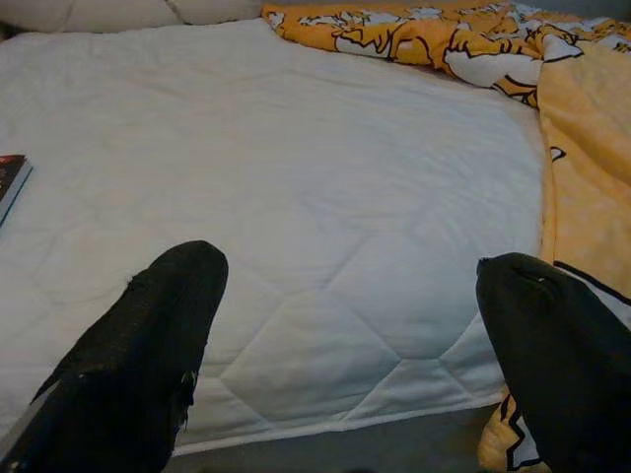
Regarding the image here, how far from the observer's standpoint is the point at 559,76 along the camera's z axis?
59.4 centimetres

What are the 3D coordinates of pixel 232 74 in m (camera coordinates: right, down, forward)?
(-0.172, -0.325, 0.809)

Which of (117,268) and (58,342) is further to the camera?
(117,268)

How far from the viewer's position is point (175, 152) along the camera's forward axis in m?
0.55

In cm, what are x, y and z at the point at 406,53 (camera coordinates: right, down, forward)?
(17.9, -37.0, 81.4)

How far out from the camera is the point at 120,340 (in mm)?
62

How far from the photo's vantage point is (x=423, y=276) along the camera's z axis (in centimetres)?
38.1

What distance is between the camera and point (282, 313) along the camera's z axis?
0.35 metres

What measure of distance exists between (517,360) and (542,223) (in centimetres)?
39.0

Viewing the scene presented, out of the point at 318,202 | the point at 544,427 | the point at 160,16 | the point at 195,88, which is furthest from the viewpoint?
the point at 160,16

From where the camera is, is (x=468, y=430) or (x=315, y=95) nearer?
(x=468, y=430)

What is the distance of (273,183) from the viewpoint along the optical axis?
484 mm

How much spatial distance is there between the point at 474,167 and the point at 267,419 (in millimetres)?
380

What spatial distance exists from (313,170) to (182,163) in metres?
0.17

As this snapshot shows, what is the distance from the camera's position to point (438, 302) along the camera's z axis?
14.57 inches

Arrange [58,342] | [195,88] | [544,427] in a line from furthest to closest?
[195,88] → [58,342] → [544,427]

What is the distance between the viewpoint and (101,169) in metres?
0.51

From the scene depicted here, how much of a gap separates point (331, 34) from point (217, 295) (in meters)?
0.96

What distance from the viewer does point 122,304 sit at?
0.07m

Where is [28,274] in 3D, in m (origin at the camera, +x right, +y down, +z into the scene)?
(-0.265, 0.035, 0.368)

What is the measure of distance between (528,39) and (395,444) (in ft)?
2.33

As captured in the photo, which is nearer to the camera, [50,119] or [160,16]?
[50,119]

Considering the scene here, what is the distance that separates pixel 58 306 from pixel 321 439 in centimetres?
26.0
